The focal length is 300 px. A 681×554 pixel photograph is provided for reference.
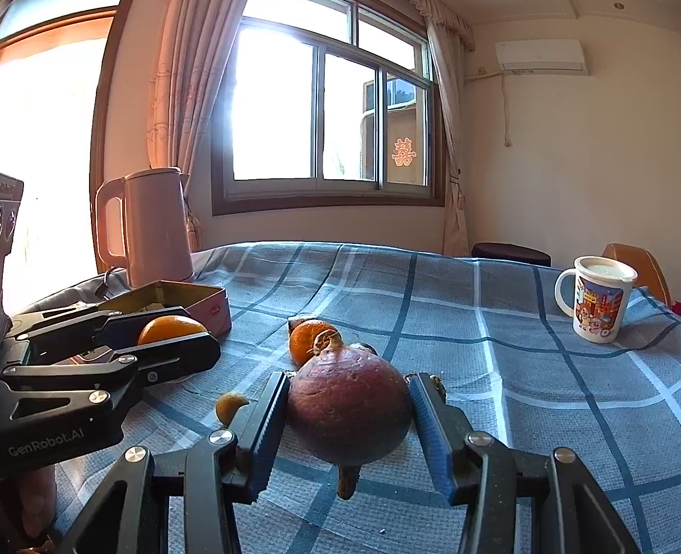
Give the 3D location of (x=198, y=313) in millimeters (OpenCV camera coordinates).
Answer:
(-153, 37, 297)

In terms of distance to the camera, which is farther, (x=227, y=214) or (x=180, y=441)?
(x=227, y=214)

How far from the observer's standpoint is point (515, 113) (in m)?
1.937

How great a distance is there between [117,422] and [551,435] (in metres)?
0.258

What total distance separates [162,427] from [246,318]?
0.213 metres

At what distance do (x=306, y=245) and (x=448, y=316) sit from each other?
29.3cm

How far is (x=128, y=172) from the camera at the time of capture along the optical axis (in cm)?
93.6

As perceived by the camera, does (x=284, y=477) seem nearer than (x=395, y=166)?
Yes

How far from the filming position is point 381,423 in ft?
0.292

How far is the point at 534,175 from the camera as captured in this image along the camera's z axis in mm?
1965

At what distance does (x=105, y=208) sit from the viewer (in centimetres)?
42.2

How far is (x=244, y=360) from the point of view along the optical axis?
0.898 feet

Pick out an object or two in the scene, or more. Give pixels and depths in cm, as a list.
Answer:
- pink kettle (149, 226): 45.9 cm
- purple round root (349, 412): 8.9 cm
- blue checked cloth (564, 405): 18.7 cm

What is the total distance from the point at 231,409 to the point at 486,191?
2661mm

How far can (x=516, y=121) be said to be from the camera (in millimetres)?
1955

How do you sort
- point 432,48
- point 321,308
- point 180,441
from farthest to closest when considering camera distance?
point 432,48 → point 321,308 → point 180,441

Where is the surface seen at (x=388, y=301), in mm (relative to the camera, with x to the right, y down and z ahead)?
(67, 33, 417)

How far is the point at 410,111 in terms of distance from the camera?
210.5cm
